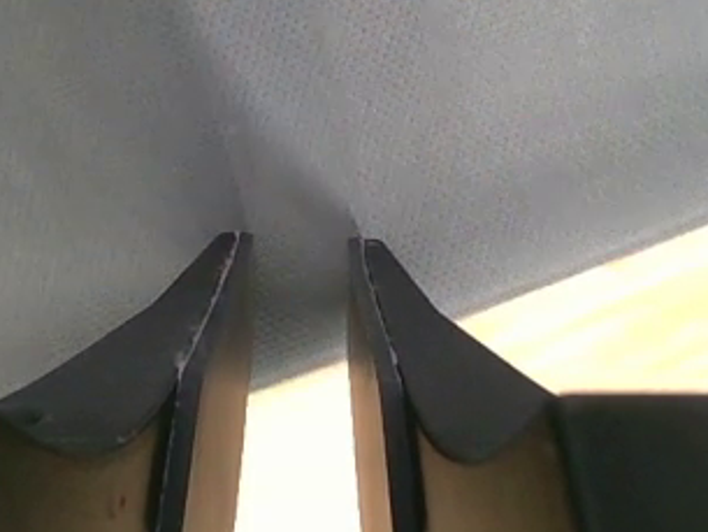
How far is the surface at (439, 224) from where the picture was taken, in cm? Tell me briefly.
The range from the camera to the surface at (439, 224) is 16cm.
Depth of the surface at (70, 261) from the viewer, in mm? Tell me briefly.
From where the picture was taken, the surface at (70, 261) is about 150mm away.
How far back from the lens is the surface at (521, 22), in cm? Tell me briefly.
From where the picture was taken, the surface at (521, 22) is about 15cm away.
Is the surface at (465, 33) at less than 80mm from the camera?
nope
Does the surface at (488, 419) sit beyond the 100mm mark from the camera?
nope
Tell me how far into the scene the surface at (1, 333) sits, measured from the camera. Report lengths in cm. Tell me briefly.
The depth of the surface at (1, 333) is 15cm.
